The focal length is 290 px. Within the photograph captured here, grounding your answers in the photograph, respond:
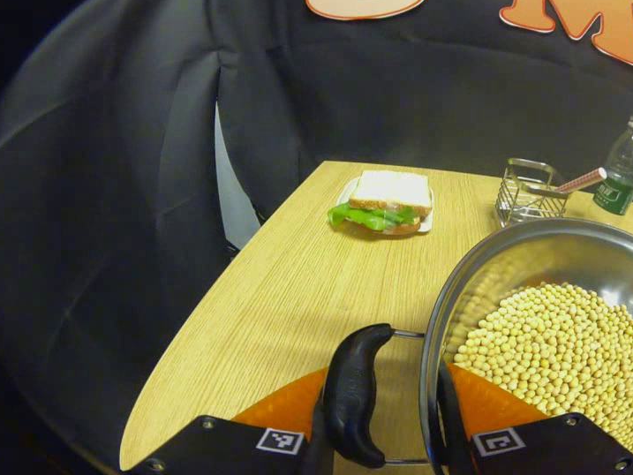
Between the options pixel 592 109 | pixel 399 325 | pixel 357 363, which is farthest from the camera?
pixel 592 109

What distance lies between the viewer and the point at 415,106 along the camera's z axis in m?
0.53

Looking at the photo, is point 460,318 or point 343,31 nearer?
point 460,318

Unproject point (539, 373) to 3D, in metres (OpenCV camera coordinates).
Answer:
(0.145, 0.111, 0.127)

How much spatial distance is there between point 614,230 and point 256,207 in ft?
2.66

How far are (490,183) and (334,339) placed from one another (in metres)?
0.44

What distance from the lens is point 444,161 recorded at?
1.939ft

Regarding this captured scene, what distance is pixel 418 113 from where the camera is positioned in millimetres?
539

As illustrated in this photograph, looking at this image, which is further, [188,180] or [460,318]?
[188,180]

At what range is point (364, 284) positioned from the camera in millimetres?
292

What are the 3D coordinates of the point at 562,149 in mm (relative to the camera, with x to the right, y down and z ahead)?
(535, -232, 423)

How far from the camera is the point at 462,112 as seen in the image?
49.2 centimetres

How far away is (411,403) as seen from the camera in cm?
17.5

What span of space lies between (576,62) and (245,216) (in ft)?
3.25

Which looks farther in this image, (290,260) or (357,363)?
(290,260)

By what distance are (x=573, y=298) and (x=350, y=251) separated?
25.6 centimetres

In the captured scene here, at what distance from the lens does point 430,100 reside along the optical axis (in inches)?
19.93

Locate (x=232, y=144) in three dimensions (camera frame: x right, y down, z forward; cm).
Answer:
(-23.4, -27.3, 69.5)

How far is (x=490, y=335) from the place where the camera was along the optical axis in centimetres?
16.5

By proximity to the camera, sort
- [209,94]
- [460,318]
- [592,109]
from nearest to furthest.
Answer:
[460,318] → [592,109] → [209,94]

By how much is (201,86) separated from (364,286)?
2.052ft

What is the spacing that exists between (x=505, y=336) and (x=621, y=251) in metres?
0.15

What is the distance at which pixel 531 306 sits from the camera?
6.88 inches
